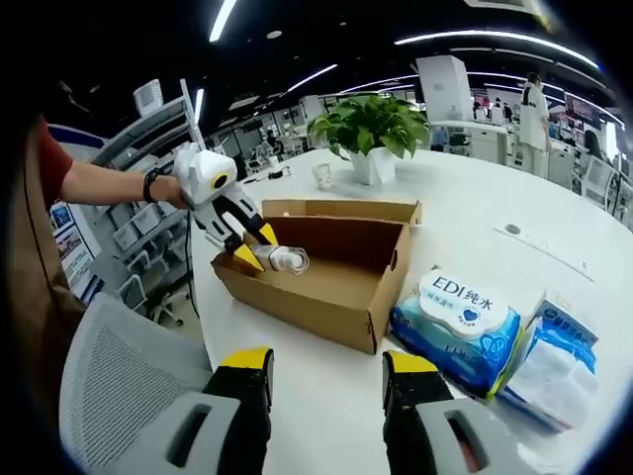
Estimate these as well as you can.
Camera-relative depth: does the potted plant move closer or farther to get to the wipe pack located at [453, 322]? closer
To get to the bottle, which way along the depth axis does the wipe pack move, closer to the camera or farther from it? farther
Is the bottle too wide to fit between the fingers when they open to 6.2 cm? nope
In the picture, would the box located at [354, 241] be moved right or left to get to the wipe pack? right
